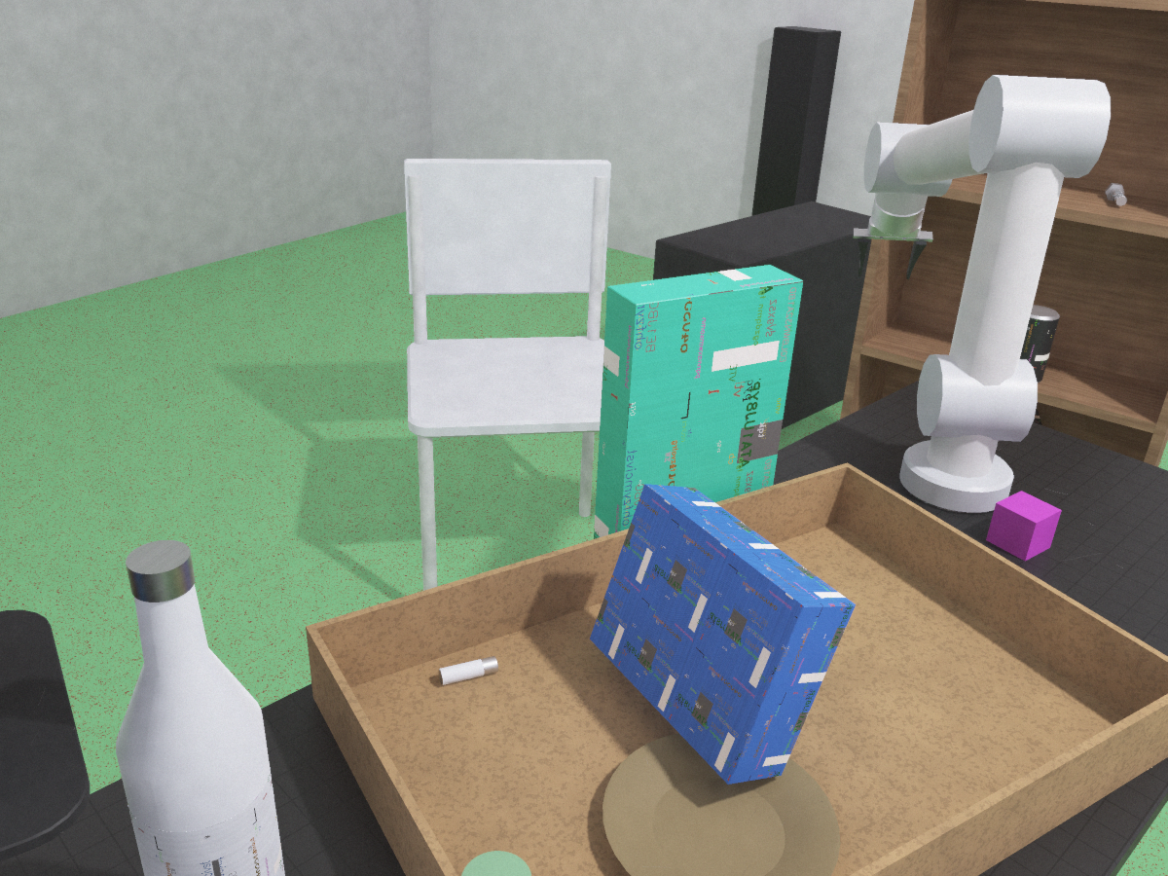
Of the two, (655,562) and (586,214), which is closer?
(655,562)

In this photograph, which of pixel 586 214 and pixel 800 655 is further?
pixel 586 214

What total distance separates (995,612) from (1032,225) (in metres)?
0.40

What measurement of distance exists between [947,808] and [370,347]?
279.8 cm

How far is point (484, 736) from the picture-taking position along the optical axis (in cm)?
80.8

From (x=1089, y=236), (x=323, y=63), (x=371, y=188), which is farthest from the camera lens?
(x=371, y=188)

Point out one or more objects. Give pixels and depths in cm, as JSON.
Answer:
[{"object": "plate", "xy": [715, 819], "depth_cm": 73.8}, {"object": "battery", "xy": [468, 670], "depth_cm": 86.0}]

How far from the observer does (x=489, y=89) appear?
177.62 inches

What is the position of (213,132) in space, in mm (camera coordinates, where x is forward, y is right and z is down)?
(3858, -1426, -1175)

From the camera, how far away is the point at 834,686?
2.881ft

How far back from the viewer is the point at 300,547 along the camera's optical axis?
2.27 metres

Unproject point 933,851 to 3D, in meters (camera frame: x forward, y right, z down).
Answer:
(0.653, 0.228, 0.269)

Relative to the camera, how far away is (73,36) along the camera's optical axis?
332.9 centimetres

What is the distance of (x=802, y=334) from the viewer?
278.7cm

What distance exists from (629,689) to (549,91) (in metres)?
3.87

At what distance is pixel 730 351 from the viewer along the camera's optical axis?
0.95 meters

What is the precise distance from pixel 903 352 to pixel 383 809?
1.37 meters

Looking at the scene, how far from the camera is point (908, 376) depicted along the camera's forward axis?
1.99m
